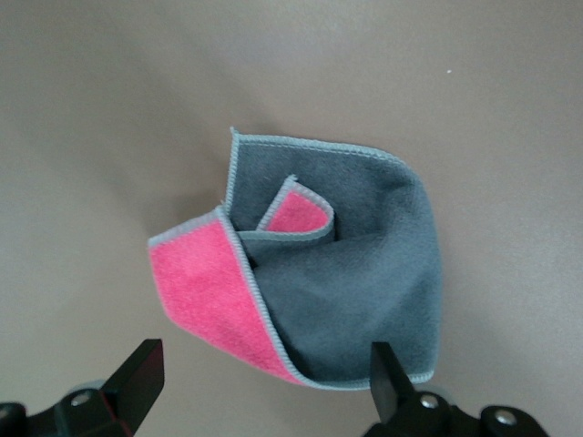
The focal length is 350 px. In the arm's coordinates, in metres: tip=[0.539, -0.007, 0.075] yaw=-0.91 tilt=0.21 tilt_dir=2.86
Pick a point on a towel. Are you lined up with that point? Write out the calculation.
Towel: pixel (314, 266)
Where the gripper would land: (291, 294)
Error right in the picture ≈ 0.015 m
Error up in the picture ≈ 0.020 m
Picture right, in the arm's axes = (cos(yaw), sin(yaw)) = (cos(-0.91), sin(-0.91)) = (0.614, -0.790)
Picture up, in the arm's axes = (-sin(yaw), cos(yaw)) = (0.790, 0.614)
Move = error right × picture right + error up × picture up = 0.015 × (0.614, -0.790) + 0.020 × (0.790, 0.614) = (0.025, 0.000) m
Target = tip + move = (0.539, -0.007) + (0.025, 0.000) = (0.564, -0.007) m
Length of the move = √(0.025² + 0.000²) = 0.025 m
Lined up (within 0.02 m)? 0.025 ≥ 0.02, so no
